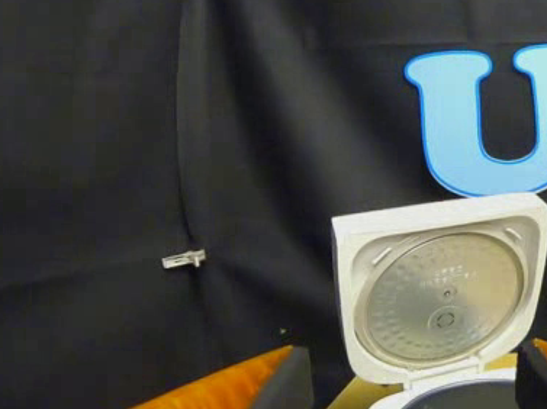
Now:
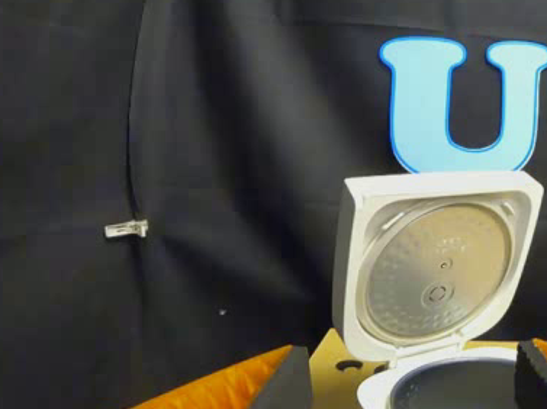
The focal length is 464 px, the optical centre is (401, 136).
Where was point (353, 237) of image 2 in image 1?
[340, 273]
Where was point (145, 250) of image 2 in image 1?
[204, 278]
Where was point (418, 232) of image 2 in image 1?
[412, 264]
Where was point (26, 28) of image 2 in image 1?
[62, 86]
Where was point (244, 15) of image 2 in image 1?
[272, 48]
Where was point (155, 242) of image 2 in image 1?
[213, 270]
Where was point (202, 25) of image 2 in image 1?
[235, 61]
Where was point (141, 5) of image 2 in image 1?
[175, 48]
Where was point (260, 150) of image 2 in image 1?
[302, 177]
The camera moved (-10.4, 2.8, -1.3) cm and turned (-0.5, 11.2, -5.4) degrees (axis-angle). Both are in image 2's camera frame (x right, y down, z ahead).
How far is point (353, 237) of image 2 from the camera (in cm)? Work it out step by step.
Match in image 1: (340, 273)
Lens distortion: too large to triangulate
Depth by eye ≈ 41.2 cm
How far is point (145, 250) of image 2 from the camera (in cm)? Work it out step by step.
Match in image 1: (204, 278)
Lens distortion: too large to triangulate
Depth by eye ≈ 83.5 cm
